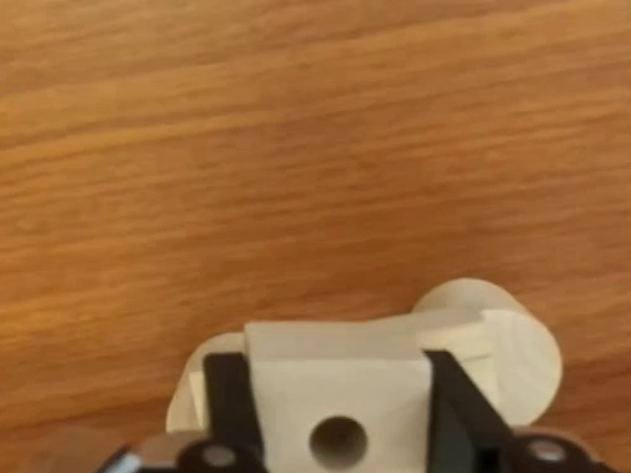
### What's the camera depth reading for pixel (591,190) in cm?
22.3

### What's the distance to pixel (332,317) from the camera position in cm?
22.7

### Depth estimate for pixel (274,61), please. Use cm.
21.8

